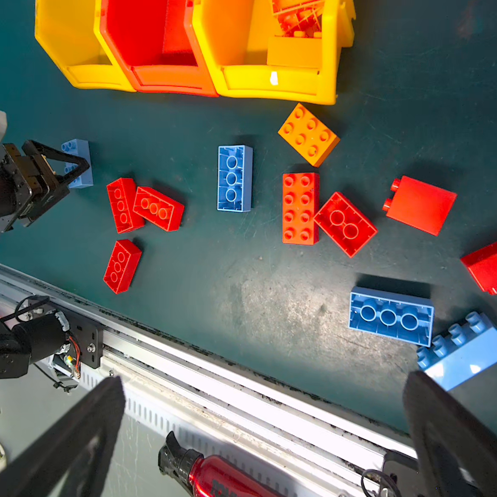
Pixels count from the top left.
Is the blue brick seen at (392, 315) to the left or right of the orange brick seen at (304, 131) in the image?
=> Right
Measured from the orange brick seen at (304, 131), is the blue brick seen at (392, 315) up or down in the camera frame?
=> Down
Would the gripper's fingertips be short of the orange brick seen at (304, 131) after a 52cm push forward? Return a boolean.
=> False
